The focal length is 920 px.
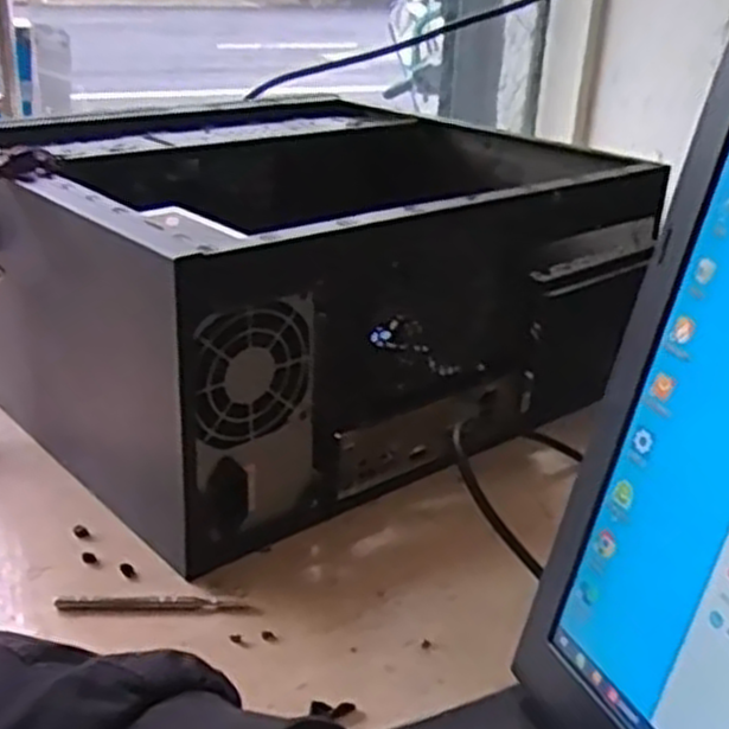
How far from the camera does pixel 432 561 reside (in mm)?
511

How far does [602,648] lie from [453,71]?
2.666ft

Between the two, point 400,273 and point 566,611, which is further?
point 400,273

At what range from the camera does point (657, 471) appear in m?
0.308

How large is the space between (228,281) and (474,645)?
21.2 cm

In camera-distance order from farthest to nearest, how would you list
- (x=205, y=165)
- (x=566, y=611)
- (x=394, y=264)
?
(x=205, y=165), (x=394, y=264), (x=566, y=611)

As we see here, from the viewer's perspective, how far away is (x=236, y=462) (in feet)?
1.574

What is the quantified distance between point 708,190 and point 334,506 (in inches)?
12.24

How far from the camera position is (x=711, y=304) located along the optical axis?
29.0cm

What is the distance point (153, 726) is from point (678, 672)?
0.529 ft

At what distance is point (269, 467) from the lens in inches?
19.61

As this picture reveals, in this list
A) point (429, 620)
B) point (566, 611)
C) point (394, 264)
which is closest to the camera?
point (566, 611)

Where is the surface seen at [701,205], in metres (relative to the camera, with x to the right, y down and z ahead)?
(0.106, -0.050, 0.292)

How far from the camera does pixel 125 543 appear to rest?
1.655ft

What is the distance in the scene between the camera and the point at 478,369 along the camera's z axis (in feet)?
1.941

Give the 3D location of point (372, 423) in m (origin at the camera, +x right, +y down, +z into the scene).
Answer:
(0.005, 0.035, 0.542)

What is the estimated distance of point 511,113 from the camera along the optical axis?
101.1 cm

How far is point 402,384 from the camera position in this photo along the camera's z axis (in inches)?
22.04

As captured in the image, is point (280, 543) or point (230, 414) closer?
point (230, 414)

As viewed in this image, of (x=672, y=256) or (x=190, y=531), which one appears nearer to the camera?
(x=672, y=256)

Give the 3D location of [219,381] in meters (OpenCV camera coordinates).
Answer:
(-0.072, 0.008, 0.454)

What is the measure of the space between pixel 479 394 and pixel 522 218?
0.381 feet

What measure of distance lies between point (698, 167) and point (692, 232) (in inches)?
0.80
